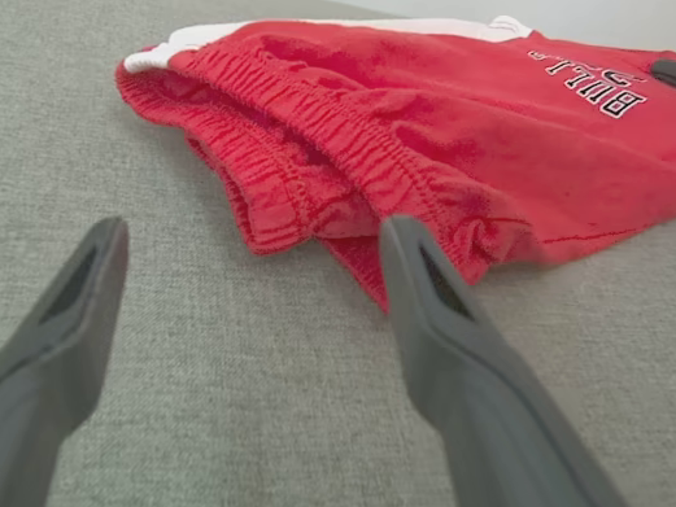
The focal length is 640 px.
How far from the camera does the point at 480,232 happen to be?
198 millimetres

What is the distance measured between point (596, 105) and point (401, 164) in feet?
0.541

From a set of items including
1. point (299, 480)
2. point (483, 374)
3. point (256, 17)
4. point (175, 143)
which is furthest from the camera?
point (256, 17)

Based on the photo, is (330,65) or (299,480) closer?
(299,480)

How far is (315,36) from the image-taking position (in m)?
0.229

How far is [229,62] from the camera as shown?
19.8 cm

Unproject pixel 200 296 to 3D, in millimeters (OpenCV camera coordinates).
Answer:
(-39, 12, 178)

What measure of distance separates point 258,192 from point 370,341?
5.3 cm

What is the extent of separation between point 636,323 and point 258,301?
0.137 meters

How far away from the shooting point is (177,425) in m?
0.152

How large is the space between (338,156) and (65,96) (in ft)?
0.355

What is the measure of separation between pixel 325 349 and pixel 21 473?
0.391 feet

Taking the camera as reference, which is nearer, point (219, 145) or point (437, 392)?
point (437, 392)

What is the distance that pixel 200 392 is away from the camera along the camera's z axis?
160 mm

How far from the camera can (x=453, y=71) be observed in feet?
0.909

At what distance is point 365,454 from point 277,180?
0.076 m

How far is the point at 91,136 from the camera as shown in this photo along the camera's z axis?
20.5cm

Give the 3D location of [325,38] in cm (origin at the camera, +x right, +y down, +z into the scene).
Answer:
(-0.5, -8.0, 23.0)

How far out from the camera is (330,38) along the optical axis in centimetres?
23.2

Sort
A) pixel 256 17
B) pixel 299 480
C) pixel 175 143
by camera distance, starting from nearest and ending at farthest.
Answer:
1. pixel 299 480
2. pixel 175 143
3. pixel 256 17

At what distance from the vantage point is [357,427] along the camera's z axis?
0.170m

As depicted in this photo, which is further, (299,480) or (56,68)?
(56,68)

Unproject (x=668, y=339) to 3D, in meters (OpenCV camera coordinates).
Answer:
(0.112, 0.029, 0.240)
